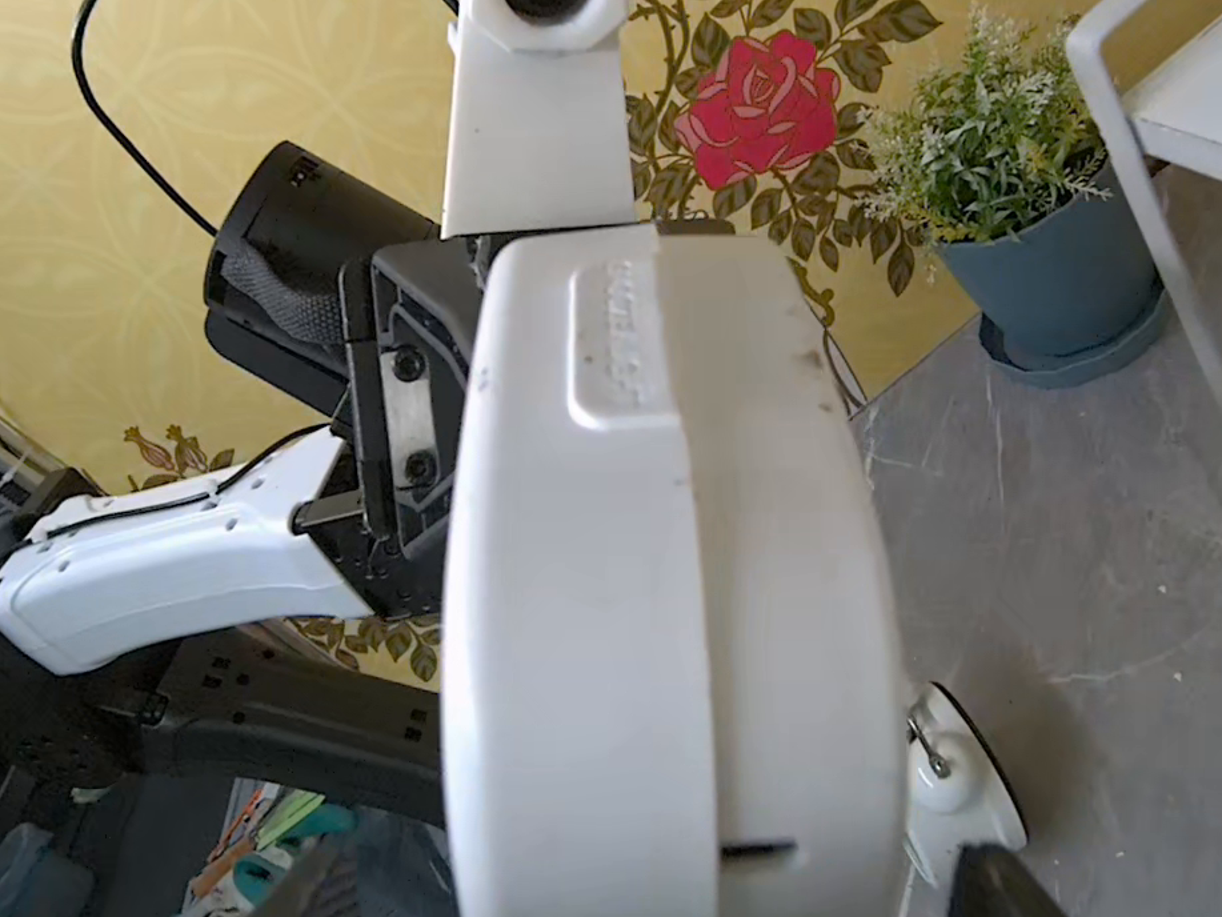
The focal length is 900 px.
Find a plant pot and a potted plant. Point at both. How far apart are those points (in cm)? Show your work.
Plant pot: at (1065, 287), depth ≈ 57.9 cm
Potted plant: at (994, 169), depth ≈ 57.0 cm
Difference in the image plane ≈ 8.4 cm
Depth difference = 57.9 - 57.0 = 0.9 cm
Straight-line distance = √(difference in the image plane² + depth difference²) = √(8.4² + 0.9²) = 8.4 cm
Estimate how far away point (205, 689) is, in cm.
43.3
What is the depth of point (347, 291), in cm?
28.6
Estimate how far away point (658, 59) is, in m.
0.670
